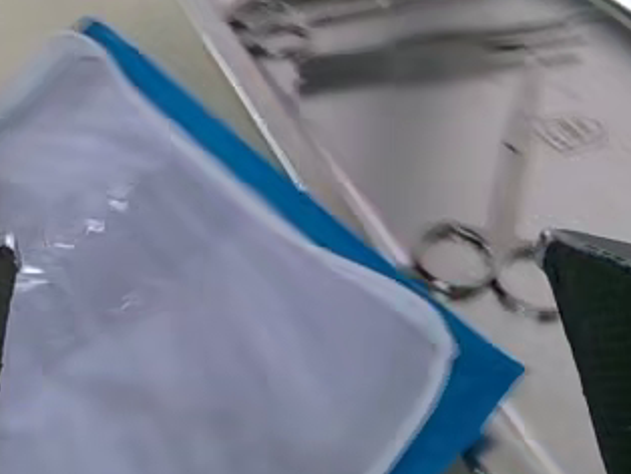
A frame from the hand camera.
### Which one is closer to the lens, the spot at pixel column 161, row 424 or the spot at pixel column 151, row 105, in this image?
The spot at pixel column 161, row 424 sits closer.

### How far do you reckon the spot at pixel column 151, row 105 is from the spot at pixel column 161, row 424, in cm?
Looks like 9 centimetres.

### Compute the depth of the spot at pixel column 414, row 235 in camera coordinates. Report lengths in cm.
Estimated at 23 centimetres.

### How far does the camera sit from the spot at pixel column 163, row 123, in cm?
Looks like 20 centimetres.

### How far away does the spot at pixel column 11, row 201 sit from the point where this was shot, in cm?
I'd say 20 centimetres.

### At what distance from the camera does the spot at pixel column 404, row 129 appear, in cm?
The depth is 27 centimetres.

